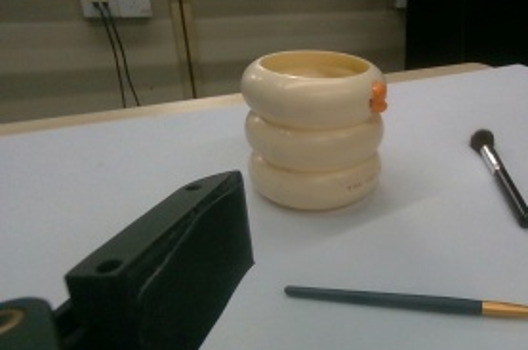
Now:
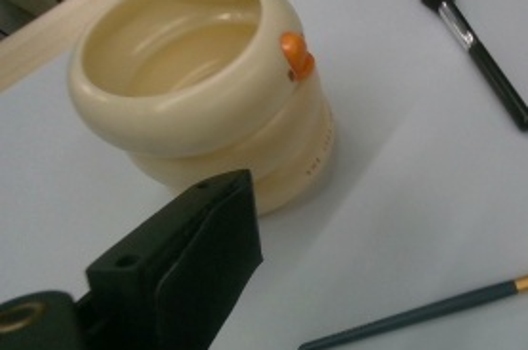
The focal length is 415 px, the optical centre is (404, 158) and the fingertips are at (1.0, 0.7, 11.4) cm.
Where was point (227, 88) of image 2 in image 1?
[332, 88]
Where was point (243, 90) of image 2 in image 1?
[340, 93]
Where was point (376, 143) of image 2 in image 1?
[404, 201]
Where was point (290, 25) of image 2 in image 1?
[381, 81]
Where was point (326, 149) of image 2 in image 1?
[368, 183]
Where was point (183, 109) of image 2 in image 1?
[299, 91]
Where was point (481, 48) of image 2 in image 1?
[504, 172]
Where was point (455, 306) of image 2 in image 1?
[425, 303]
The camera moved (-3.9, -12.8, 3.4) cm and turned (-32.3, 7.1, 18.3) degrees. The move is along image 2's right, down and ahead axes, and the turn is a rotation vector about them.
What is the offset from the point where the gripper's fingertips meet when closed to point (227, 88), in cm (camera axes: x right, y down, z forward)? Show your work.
Same point in image 1: (332, 88)
Lens distortion: small
With the camera's turn undone = (332, 88) rotated by (32.3, -7.1, -18.3) degrees = (175, -167)
Shift in y = -167 - 88 = -255 px
Pixels from centre = -167 - 158 = -325 px
Depth = (focal length * move down - pixels from centre * move ahead) / shift = (415 * (-12.8) - (-325) * 3.4) / (-255) = (-5312 - (-1105)) / (-255) = -4207 / (-255) = 16.5 cm
Right of the camera = (x - centre x) * depth / focal length = (227 - 404) * 16.5 / 415 = -7.0 cm
Down from the camera = (y - centre y) * depth / focal length = (88 - 158) * 16.5 / 415 = -2.8 cm
Offset = (right, down, depth) - fingertips = (-7.0, -2.8, 16.5) - (1.0, 0.7, 11.4) = (-8.0, -3.5, 5.1) cm
Between the fingers? no
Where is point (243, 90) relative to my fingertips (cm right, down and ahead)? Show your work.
Same point in image 1: (340, 93)
Lens distortion: small
With the camera's turn undone = (340, 93) rotated by (32.3, -7.1, -18.3) degrees = (189, -162)
Shift in y = -162 - 90 = -252 px
Pixels from centre = -162 - 158 = -320 px
Depth = (focal length * move down - pixels from centre * move ahead) / shift = (415 * (-12.8) - (-320) * 3.4) / (-252) = (-5312 - (-1088)) / (-252) = -4224 / (-252) = 16.8 cm
Right of the camera = (x - centre x) * depth / focal length = (243 - 404) * 16.8 / 415 = -6.5 cm
Down from the camera = (y - centre y) * depth / focal length = (90 - 158) * 16.8 / 415 = -2.8 cm
Offset = (right, down, depth) - fingertips = (-6.5, -2.8, 16.8) - (1.0, 0.7, 11.4) = (-7.5, -3.5, 5.4) cm
Between the fingers? no
